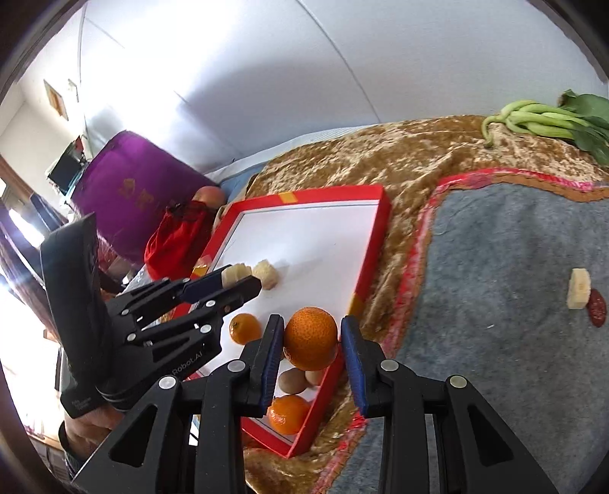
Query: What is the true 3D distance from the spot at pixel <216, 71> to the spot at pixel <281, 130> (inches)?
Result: roughly 7.5 inches
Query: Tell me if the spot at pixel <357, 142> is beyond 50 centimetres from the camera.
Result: No.
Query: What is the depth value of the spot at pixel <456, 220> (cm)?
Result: 16.6 centimetres.
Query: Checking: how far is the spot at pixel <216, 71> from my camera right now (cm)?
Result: Its depth is about 30.9 centimetres.
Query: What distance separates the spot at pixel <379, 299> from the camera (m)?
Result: That's 0.187 metres.
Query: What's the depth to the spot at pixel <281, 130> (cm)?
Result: It's about 42.4 centimetres away.
